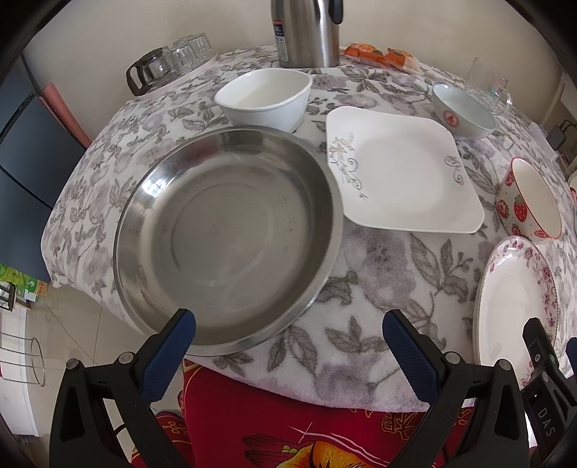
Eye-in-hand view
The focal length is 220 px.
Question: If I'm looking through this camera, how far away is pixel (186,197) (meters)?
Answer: 0.234 meters

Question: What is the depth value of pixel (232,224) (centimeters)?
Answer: 21.3 centimeters

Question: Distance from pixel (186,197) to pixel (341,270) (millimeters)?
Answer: 188 millimeters

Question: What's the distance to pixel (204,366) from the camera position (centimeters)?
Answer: 16.6 centimeters

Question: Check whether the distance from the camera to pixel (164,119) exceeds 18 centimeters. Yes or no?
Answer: yes

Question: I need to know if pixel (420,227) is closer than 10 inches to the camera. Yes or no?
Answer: yes

